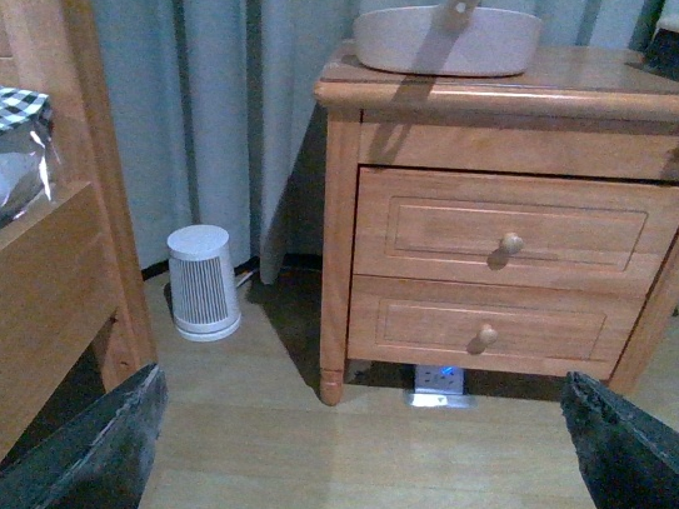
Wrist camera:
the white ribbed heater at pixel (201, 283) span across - 12 centimeters
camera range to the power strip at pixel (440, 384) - 81 centimeters
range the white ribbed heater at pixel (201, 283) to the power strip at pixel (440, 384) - 44 centimeters
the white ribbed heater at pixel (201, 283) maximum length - 22 centimeters
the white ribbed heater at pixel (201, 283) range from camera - 88 centimeters
